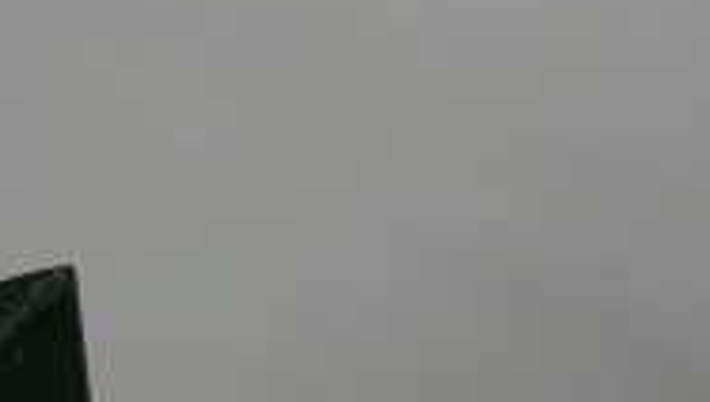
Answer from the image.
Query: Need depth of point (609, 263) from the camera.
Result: 0.246 meters
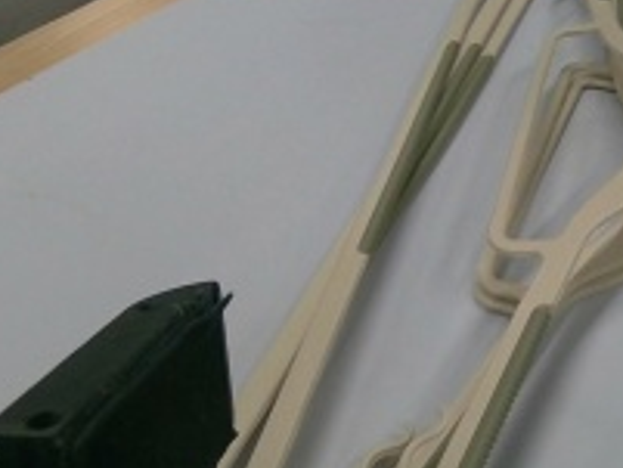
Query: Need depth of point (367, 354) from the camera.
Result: 0.245 meters
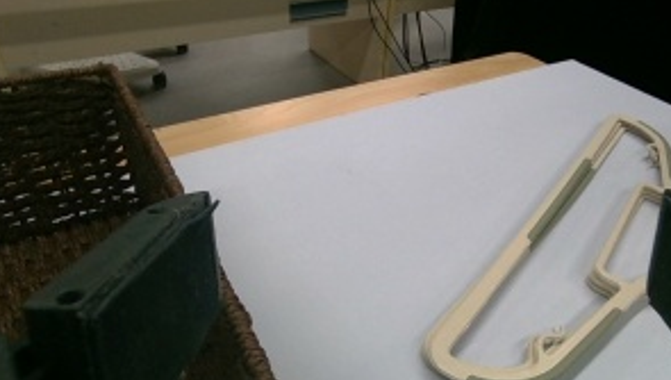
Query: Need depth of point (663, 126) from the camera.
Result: 0.539 meters
